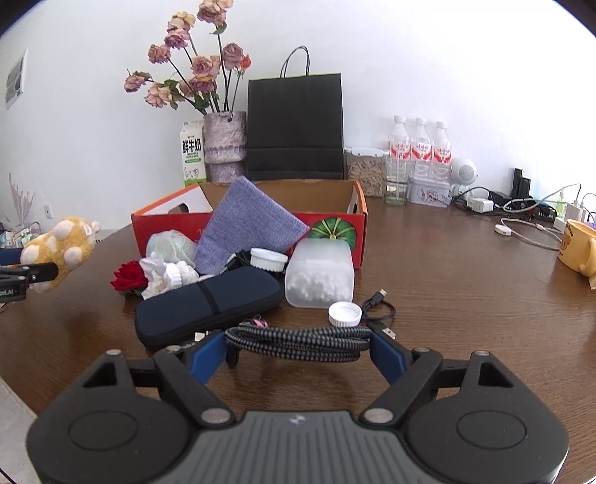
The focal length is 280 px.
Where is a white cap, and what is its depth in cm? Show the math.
Location: (344, 313)
Edge pixels: (328, 314), (361, 314)
Size in the image = 361 - 328 = 33 px
True size ~ 3.0 cm
Depth = focal length * true size / size in the image = 280 * 3.0 / 33 = 25.5 cm
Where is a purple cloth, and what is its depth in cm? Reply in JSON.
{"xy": [247, 220], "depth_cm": 31.3}
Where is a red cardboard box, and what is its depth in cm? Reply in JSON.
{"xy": [193, 205], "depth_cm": 50.4}
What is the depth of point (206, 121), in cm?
66.4
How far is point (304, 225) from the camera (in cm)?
30.6
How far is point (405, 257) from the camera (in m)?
0.365
